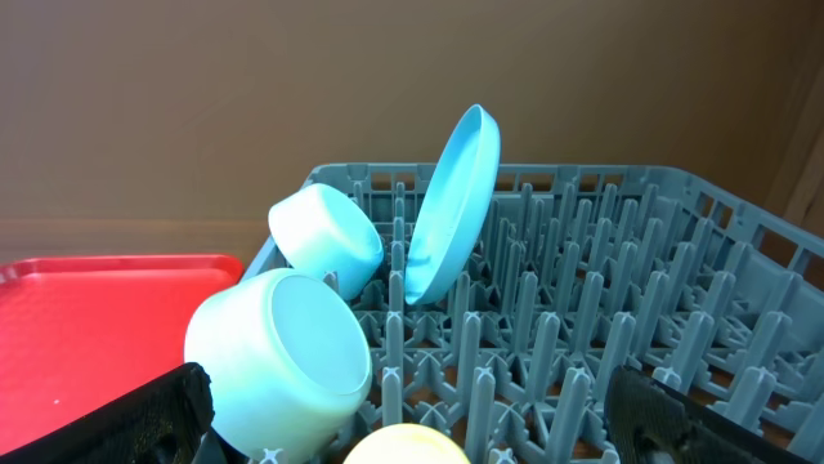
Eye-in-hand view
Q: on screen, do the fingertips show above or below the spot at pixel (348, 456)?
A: above
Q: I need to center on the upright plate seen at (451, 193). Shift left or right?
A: right
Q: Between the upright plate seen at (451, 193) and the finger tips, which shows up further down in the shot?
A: the finger tips
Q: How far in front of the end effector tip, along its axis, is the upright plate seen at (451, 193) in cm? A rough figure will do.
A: 34
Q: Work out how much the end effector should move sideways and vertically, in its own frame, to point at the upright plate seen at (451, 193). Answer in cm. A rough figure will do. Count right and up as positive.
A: 4, -7
